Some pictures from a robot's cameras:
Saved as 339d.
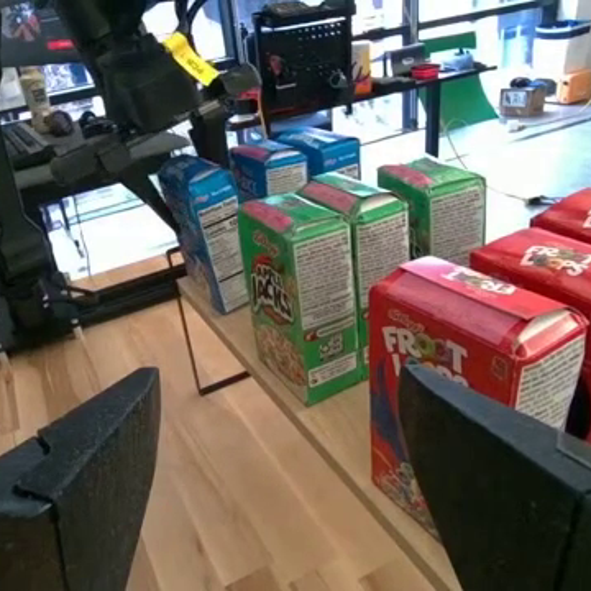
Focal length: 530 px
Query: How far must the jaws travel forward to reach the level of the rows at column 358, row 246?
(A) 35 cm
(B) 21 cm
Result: B
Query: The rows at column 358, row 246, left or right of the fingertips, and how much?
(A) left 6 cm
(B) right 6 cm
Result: B
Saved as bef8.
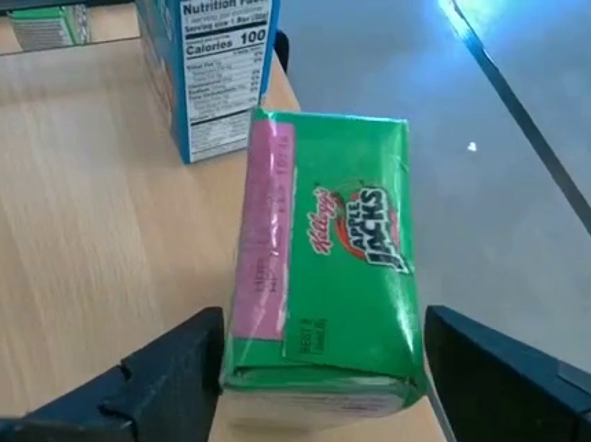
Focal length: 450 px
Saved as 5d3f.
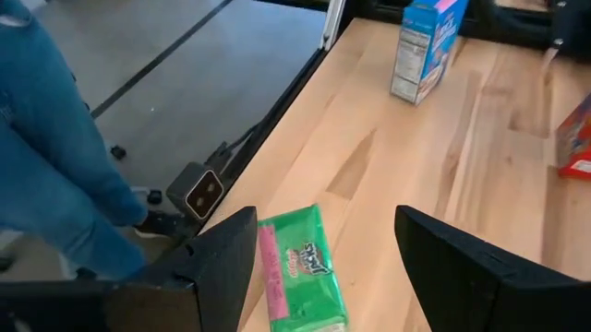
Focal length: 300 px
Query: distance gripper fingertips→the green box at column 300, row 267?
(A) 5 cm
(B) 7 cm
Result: B
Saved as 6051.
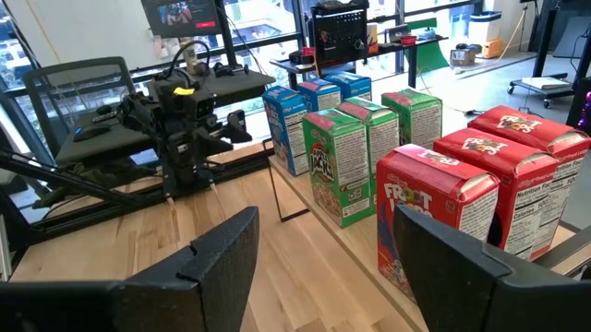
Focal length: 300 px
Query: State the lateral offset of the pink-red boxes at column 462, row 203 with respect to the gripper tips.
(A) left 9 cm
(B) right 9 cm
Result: B
